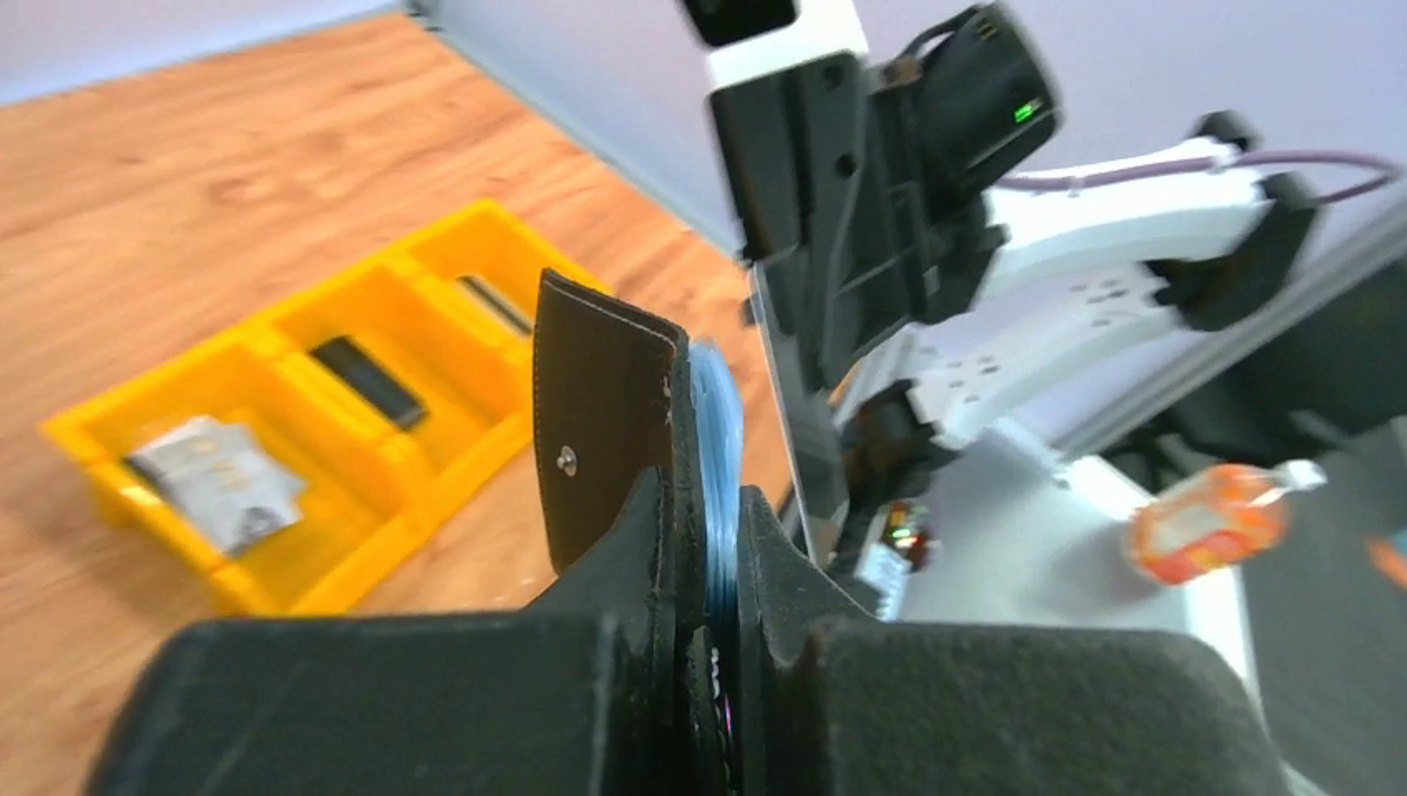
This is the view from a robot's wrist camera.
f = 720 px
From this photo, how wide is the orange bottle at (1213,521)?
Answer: 104 mm
